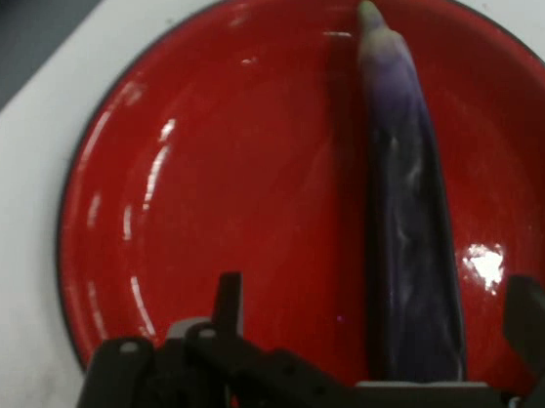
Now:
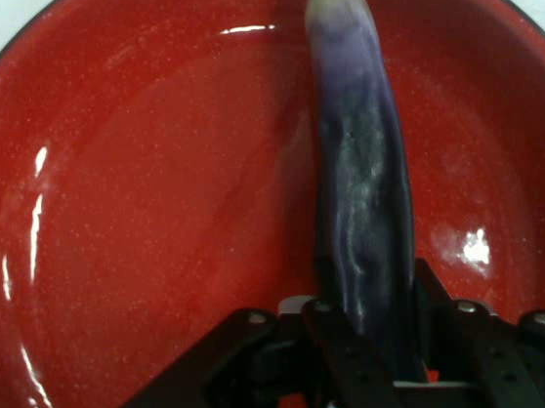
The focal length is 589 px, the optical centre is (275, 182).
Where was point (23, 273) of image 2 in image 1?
[137, 227]
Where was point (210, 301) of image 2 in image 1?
[283, 256]
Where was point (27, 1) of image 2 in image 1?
[143, 18]
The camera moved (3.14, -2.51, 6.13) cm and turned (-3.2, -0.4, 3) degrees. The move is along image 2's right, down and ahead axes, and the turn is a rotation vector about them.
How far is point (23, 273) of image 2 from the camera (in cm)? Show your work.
In image 1: (137, 227)
Lens distortion: small
Corrected for the turn = (137, 227) rotated by (3.2, 0.4, -3) degrees = (143, 201)
Disparity in x = 143 - 23 = 120 px
Pixels from centre = 143 - 275 = -132 px
Depth = (focal length × move right - pixels from centre × move ahead) / disparity = (589 × 3.14 - (-132) × 6.13) / 120 = (1849.46 - (-809.16)) / 120 = 2658.62 / 120 = 22.2 cm
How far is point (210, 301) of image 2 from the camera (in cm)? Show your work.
In image 1: (283, 256)
Lens distortion: small
Corrected for the turn = (283, 256) rotated by (3.2, 0.4, -3) degrees = (290, 222)
Disparity in x = 290 - 210 = 80 px
Pixels from centre = 290 - 275 = 15 px
Depth = (focal length × move right - pixels from centre × move ahead) / disparity = (589 × 3.14 - 15 × 6.13) / 80 = (1849.46 - 91.95) / 80 = 1757.51 / 80 = 22.0 cm
